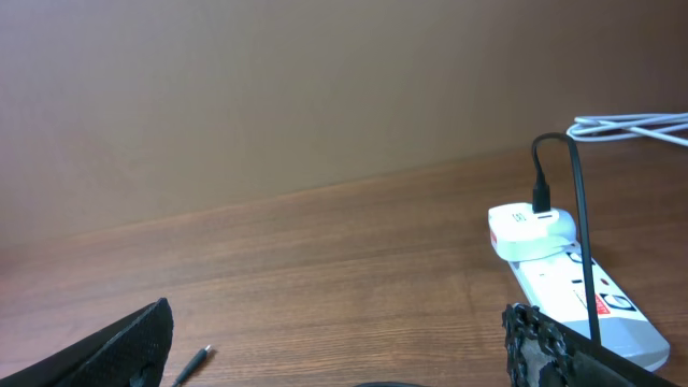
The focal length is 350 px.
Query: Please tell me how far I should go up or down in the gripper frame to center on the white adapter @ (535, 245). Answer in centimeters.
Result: Move 10.2 cm down.
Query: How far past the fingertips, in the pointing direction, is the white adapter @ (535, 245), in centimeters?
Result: 19.3 cm or so.
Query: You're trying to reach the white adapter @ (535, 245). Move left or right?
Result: right
